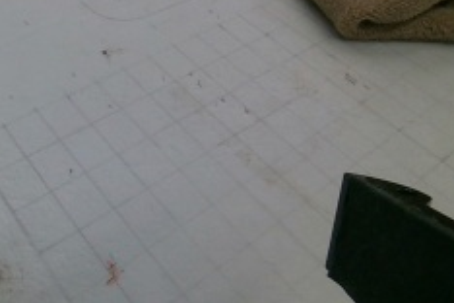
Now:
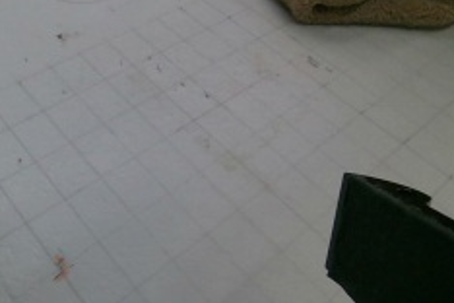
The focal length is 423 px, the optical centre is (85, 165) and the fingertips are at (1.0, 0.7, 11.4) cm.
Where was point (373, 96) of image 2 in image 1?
[411, 114]
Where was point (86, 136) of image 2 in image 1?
[132, 149]
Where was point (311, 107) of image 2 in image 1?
[349, 124]
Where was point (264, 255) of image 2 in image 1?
[305, 266]
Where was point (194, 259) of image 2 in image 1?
[238, 268]
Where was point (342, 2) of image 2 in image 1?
[391, 19]
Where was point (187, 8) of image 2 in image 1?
[226, 25]
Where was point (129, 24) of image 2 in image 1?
[170, 40]
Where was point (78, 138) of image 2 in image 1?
[125, 151]
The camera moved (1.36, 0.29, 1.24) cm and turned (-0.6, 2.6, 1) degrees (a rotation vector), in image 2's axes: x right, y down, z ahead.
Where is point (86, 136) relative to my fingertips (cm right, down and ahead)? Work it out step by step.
Match in image 1: (132, 149)
Lens distortion: small
Corrected for the turn = (132, 149) rotated by (0.6, -2.6, -1) degrees = (112, 144)
Disparity in x = 112 − 86 = 26 px
Pixels from centre = 112 − 85 = 27 px
Depth = (focal length × move right − pixels from centre × move ahead) ÷ disparity = (423 × 1.36 − 27 × 1.24) ÷ 26 = (575.28 − 33.48) ÷ 26 = 541.8 ÷ 26 = 20.8 cm
Right of the camera = (x − centre x) × depth ÷ focal length = (86 − 85) × 20.8 ÷ 423 = 0.0 cm
Down from the camera = (y − centre y) × depth ÷ focal length = (136 − 165) × 20.8 ÷ 423 = -1.4 cm
Offset = (right, down, depth) − fingertips = (0.0, -1.4, 20.8) − (1.0, 0.7, 11.4) = (-1.0, -2.1, 9.4) cm
Between the fingers? no
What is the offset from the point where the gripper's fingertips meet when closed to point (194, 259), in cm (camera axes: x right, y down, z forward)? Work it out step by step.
Match in image 1: (238, 268)
Lens distortion: small
Corrected for the turn = (238, 268) rotated by (0.6, -2.6, -1) degrees = (218, 259)
Disparity in x = 218 − 194 = 24 px
Pixels from centre = 218 − 85 = 133 px
Depth = (focal length × move right − pixels from centre × move ahead) ÷ disparity = (423 × 1.36 − 133 × 1.24) ÷ 24 = (575.28 − 164.92) ÷ 24 = 410.36 ÷ 24 = 17.1 cm
Right of the camera = (x − centre x) × depth ÷ focal length = (194 − 85) × 17.1 ÷ 423 = 4.4 cm
Down from the camera = (y − centre y) × depth ÷ focal length = (259 − 165) × 17.1 ÷ 423 = 3.8 cm
Offset = (right, down, depth) − fingertips = (4.4, 3.8, 17.1) − (1.0, 0.7, 11.4) = (3.4, 3.1, 5.7) cm
Between the fingers? no
